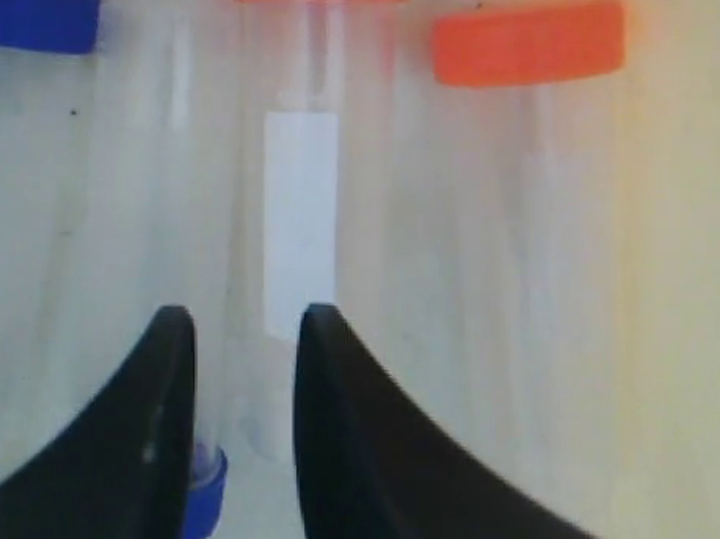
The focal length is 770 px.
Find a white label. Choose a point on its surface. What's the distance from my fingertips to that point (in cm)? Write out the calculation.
Where the fingertips would meet: at (248, 360), depth ≈ 12.0 cm
White label: at (301, 190), depth ≈ 16.7 cm
Forward = object depth - fingertip depth = 16.7 - 12.0 = 4.7 cm
Right of the fingertips ≈ 1.1 cm
Down from the fingertips ≈ -2.4 cm
Total distance = sqrt(forward^2 + right^2 + down^2) = sqrt(4.7^2 + 1.1^2 + (-2.4)^2) = 5.4 cm
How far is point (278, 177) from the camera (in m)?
0.167
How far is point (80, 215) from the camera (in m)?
0.173
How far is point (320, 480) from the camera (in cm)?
9.9
